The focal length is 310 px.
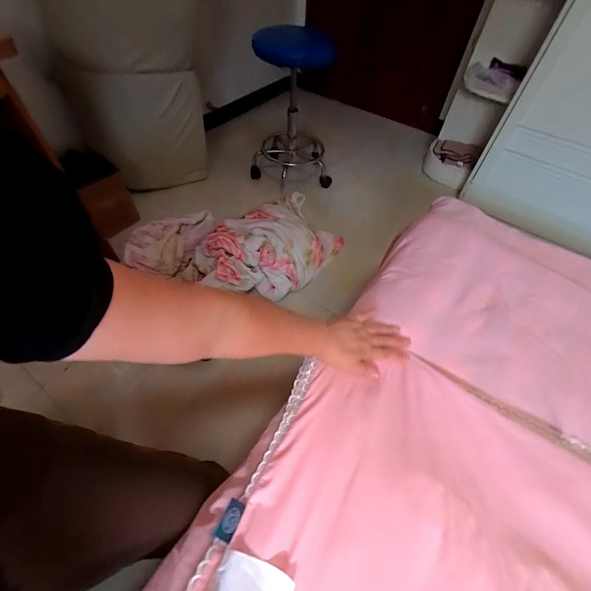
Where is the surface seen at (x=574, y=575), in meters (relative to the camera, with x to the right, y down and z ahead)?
(0.327, 0.328, 0.359)

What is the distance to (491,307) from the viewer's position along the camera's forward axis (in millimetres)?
605

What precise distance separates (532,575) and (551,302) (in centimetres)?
47.6

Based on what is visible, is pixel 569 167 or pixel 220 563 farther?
pixel 569 167

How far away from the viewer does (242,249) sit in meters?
1.176

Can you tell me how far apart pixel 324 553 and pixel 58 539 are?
12.58 inches

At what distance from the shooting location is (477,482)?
405 millimetres

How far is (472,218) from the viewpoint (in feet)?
2.511

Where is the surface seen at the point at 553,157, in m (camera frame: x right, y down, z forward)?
(1.061, -0.570, 1.263)

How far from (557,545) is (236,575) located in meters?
0.386

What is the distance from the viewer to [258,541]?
1.185 feet

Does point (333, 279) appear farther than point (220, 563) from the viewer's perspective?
Yes

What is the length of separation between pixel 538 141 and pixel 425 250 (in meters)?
1.063

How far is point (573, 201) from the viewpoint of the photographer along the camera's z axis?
51.86 inches

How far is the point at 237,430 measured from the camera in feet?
3.228

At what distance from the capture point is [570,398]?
505 millimetres

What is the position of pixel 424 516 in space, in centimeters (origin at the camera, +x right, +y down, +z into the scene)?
(15.9, 27.2, 37.7)

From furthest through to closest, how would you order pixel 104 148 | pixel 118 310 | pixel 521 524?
pixel 104 148, pixel 521 524, pixel 118 310

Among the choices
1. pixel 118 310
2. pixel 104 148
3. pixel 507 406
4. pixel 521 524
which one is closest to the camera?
pixel 118 310

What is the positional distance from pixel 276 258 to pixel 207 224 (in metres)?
0.431

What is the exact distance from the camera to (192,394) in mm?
1007

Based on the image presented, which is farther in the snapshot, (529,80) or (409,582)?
(529,80)

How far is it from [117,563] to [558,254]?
3.269ft
